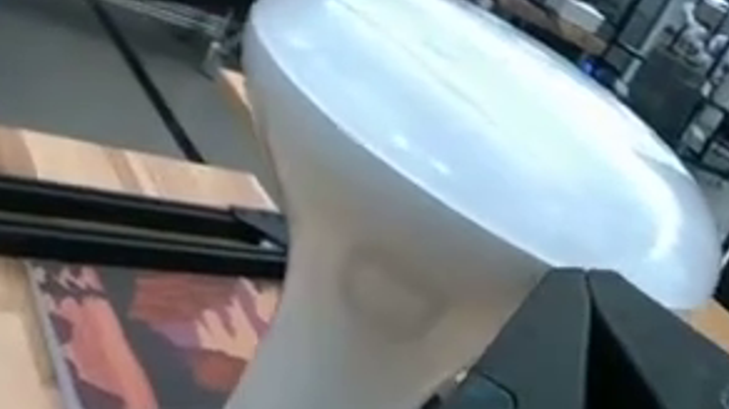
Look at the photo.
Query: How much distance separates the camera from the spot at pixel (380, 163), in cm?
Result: 12.9
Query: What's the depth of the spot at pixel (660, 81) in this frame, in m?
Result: 4.892
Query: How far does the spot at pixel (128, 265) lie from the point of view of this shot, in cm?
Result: 60.5
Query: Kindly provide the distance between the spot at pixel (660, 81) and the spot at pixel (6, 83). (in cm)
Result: 375.4
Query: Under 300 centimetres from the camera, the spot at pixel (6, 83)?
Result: Yes.
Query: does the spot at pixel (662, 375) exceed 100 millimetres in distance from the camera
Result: No.
